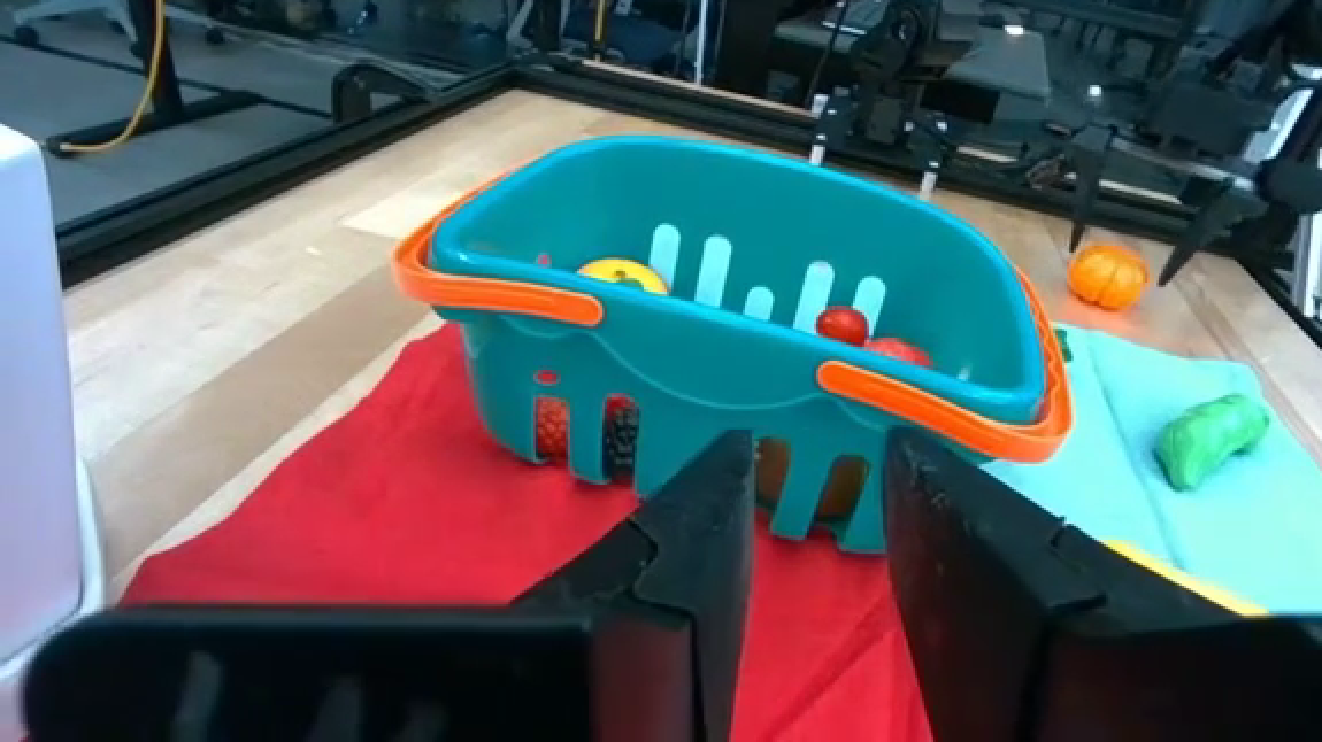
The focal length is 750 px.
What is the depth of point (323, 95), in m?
3.196
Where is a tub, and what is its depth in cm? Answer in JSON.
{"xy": [736, 341], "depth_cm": 22.4}
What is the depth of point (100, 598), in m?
0.200
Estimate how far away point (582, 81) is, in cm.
76.5
